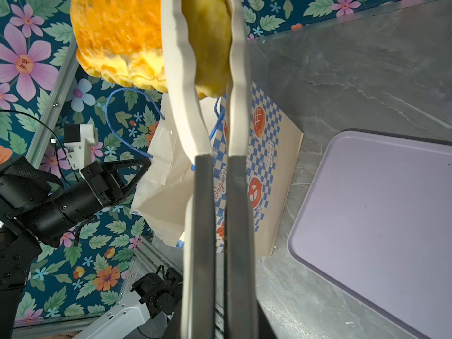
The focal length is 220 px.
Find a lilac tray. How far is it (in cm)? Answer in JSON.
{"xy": [401, 230], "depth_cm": 35.3}
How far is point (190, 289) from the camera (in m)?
0.061
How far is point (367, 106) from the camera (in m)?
0.437
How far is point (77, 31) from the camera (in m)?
0.123
